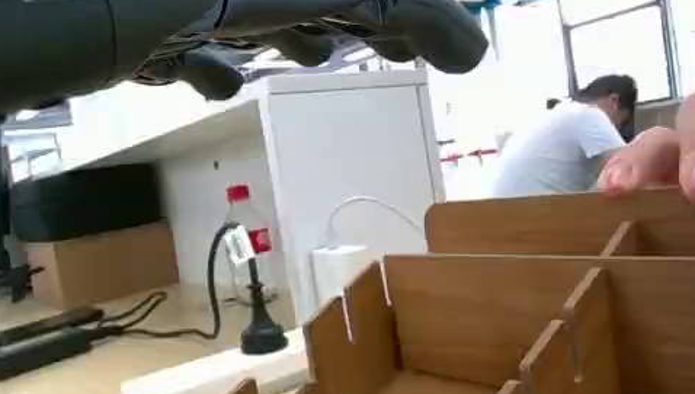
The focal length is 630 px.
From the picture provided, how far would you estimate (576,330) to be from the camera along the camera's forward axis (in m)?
0.19

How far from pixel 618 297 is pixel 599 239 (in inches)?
1.20

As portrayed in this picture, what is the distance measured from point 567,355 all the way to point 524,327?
40 millimetres

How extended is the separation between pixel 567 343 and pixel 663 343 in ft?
0.10

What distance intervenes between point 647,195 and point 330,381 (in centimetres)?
13.4

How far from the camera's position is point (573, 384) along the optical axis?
0.18 meters

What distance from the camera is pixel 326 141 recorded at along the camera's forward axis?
55.3 centimetres

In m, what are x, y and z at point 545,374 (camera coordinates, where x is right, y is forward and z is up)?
(0.056, 0.177, -0.050)

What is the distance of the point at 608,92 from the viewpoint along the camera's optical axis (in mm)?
2297

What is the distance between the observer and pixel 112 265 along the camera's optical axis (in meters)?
1.02

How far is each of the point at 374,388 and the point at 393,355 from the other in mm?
17

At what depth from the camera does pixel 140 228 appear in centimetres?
105.7

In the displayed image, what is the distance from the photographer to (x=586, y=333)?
191 millimetres

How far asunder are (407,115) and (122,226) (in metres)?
0.63

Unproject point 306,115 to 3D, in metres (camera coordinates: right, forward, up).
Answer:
(-0.037, 0.545, 0.071)

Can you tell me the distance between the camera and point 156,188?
1084mm

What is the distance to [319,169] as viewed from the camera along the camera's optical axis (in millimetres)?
546

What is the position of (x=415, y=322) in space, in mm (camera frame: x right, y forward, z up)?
(28, 261, -52)
